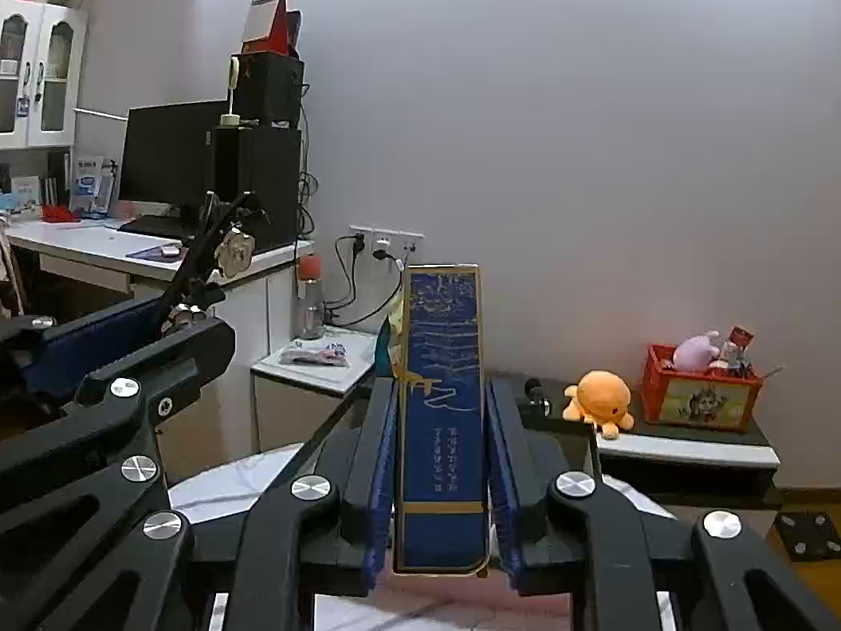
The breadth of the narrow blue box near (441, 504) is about 1.8 cm.
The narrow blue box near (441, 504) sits 8.9 cm from the camera.
